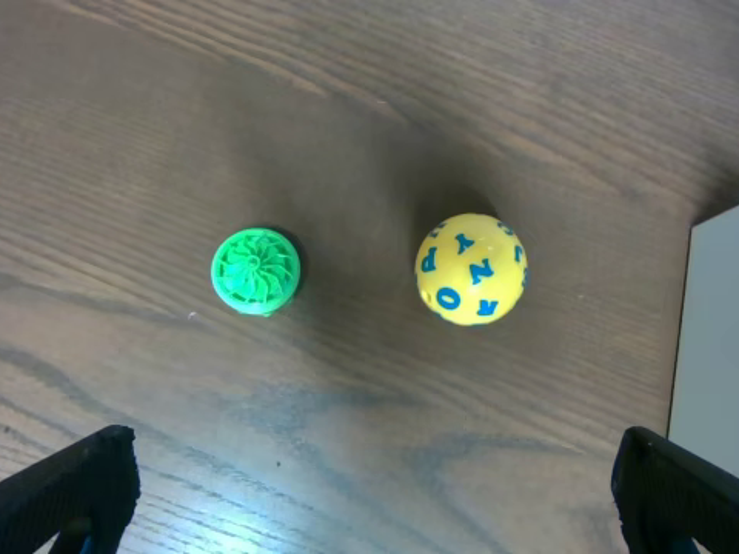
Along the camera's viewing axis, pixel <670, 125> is 14.8 inches out.
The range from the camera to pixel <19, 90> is 13.2 inches.
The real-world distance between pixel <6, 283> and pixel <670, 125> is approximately 18.6 inches.
